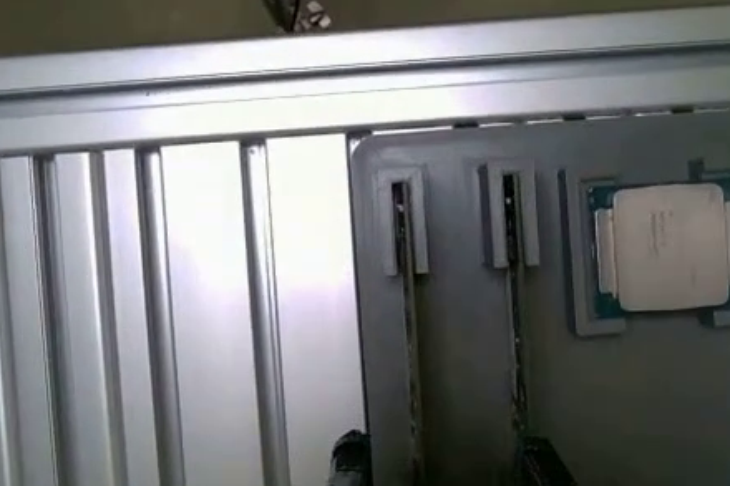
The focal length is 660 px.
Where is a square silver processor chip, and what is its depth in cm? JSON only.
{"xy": [667, 239], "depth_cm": 21.8}
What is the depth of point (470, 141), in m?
0.232
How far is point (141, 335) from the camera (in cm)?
24.5
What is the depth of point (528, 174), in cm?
21.1
